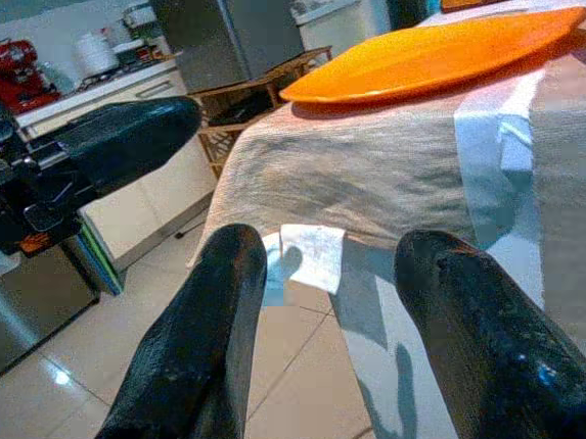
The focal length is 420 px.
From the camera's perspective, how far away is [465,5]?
583mm

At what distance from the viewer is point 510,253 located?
0.284m

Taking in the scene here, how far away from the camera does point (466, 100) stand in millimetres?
246

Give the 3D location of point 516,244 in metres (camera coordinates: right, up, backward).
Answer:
(0.151, -0.017, -0.278)

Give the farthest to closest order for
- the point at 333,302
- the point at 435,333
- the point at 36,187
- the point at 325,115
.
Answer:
the point at 333,302, the point at 325,115, the point at 36,187, the point at 435,333

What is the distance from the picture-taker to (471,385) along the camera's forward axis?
66 millimetres

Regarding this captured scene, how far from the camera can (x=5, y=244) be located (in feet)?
0.604

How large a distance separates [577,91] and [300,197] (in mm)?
201

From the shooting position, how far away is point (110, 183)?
0.191m

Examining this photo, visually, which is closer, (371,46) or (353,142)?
(353,142)

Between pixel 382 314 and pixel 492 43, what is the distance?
25.4 centimetres

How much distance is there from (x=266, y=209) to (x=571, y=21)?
0.862 ft

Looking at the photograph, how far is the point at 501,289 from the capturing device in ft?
0.222

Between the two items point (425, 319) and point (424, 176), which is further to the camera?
point (424, 176)

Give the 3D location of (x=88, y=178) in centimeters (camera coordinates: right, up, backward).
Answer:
(-9.0, 1.8, -18.5)

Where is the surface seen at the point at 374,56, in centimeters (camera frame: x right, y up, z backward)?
(8.2, 16.4, -41.7)

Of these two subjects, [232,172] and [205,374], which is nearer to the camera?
[205,374]

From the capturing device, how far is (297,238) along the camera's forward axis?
1.217ft

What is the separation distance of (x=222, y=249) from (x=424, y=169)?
0.202 m

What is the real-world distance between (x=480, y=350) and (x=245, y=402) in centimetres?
4.3

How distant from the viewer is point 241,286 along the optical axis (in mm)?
75

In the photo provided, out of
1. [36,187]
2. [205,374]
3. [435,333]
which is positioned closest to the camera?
[205,374]

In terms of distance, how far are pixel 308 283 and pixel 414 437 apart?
0.271 metres
